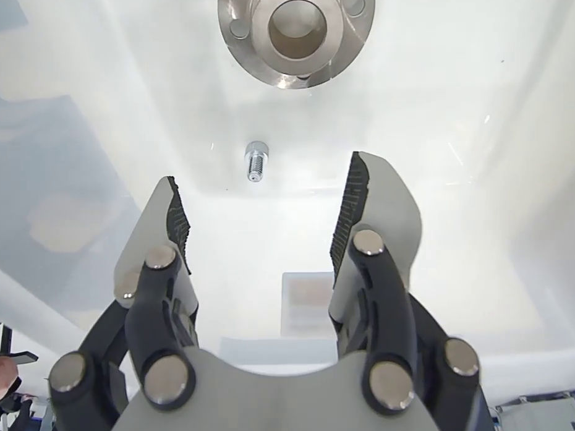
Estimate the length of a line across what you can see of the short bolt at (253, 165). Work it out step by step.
Real size ≈ 2.2 cm
Edges: (250, 181), (260, 141)
Size in the image = √((260 − 250)² + (181 − 141)²) = 41 px
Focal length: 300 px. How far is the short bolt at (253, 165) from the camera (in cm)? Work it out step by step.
Distance from the camera = focal length × real size / size in the image = 300 × 2.2 / 41 = 16.1 cm
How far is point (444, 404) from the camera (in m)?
0.060
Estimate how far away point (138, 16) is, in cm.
11.2
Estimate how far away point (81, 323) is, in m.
0.097
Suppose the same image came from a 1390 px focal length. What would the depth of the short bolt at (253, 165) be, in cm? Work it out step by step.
Distance from the camera = focal length × real size / size in the image = 1390 × 2.2 / 41 = 74.6 cm
